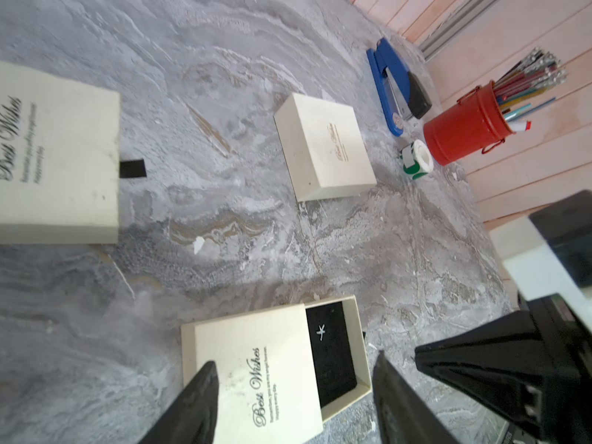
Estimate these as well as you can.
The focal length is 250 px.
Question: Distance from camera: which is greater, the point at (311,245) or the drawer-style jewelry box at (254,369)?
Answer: The point at (311,245).

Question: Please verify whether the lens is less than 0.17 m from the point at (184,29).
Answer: No.

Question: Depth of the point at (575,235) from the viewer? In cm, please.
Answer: ~10.9 cm.

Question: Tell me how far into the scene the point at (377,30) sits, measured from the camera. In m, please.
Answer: ~0.486 m.

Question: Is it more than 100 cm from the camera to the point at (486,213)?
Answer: No.

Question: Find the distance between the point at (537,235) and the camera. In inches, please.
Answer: ~4.7 in.

